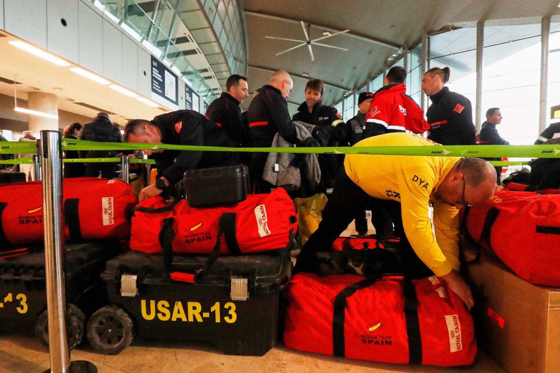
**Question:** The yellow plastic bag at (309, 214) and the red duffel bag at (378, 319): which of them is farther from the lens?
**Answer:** the yellow plastic bag

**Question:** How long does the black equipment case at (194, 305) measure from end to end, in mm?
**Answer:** approximately 872 mm

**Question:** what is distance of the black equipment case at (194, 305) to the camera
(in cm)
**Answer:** approximately 171.5 cm

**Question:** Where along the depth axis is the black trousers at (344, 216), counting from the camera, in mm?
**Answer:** approximately 2184 mm

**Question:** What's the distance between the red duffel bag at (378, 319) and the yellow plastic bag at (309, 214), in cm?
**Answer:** approximately 133.5 cm

